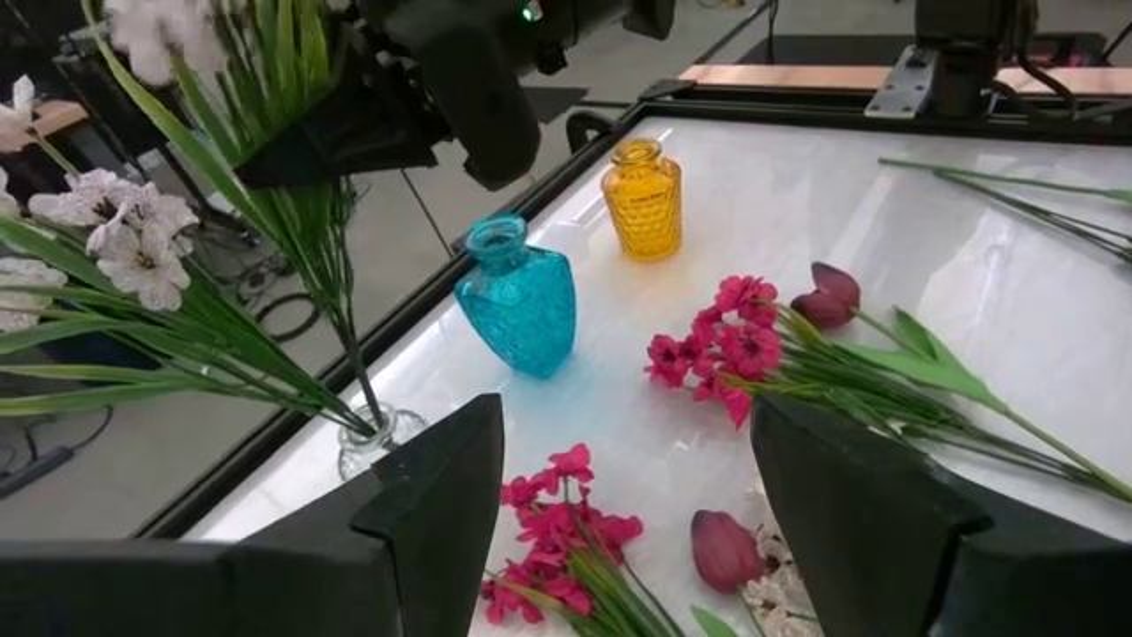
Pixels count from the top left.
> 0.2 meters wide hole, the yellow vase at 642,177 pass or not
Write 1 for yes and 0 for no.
1
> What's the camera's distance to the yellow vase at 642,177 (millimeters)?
About 522 millimeters
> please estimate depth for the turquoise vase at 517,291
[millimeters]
About 413 millimeters
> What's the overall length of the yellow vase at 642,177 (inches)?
About 4.4 inches
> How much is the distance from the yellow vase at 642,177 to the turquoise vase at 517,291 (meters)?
About 0.187 meters
